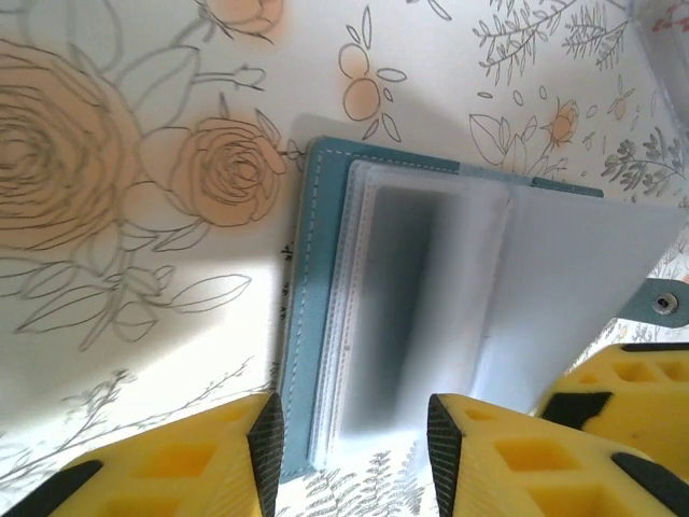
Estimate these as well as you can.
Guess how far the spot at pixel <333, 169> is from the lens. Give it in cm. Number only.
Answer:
11.2
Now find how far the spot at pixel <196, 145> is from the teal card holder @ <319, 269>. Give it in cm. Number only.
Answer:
4.5
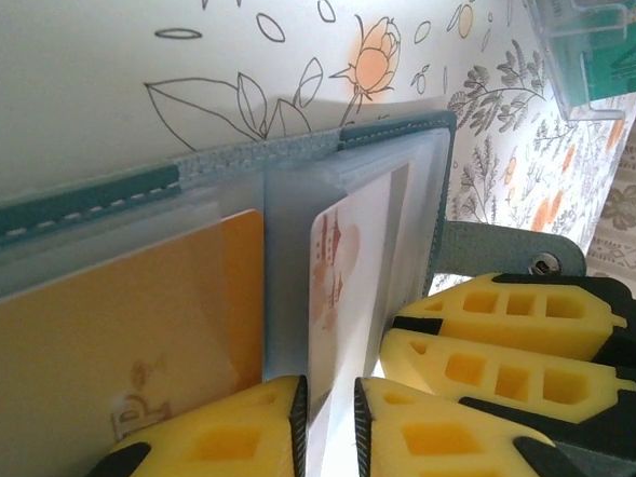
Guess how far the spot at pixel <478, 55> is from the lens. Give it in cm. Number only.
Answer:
14.3
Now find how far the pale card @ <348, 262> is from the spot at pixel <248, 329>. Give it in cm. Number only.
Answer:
2.4
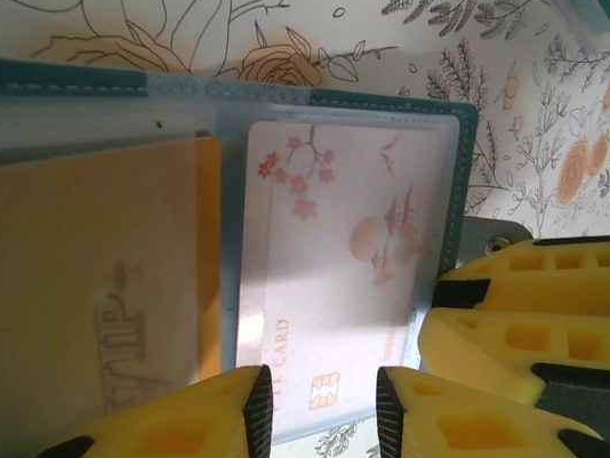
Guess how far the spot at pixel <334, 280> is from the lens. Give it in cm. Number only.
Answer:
11.5
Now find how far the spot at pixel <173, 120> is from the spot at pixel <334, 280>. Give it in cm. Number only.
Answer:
5.7
